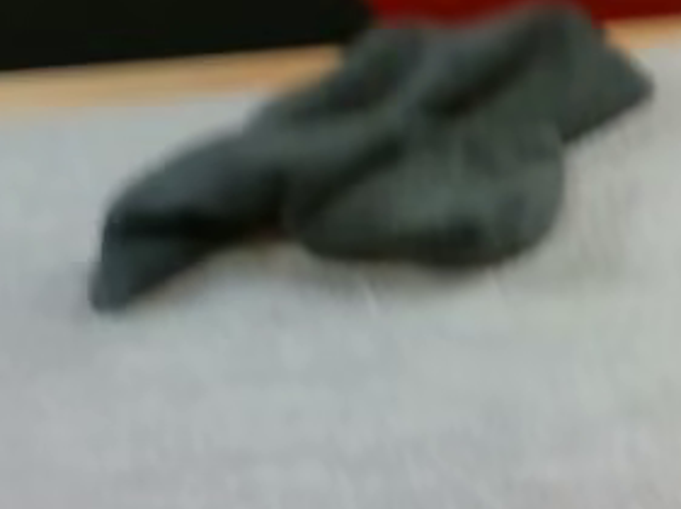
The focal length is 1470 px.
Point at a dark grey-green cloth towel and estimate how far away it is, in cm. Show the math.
Location: (422, 156)
Edges: (126, 184), (609, 119)
Apparent size = sqrt((609 - 126)^2 + (184 - 119)^2) = 487 px
True size ≈ 21.9 cm
Distance = focal length * true size / apparent size = 1470 * 21.9 / 487 = 66.1 cm
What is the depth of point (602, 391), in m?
0.532
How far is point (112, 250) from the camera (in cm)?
62.3
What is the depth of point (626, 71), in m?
0.687
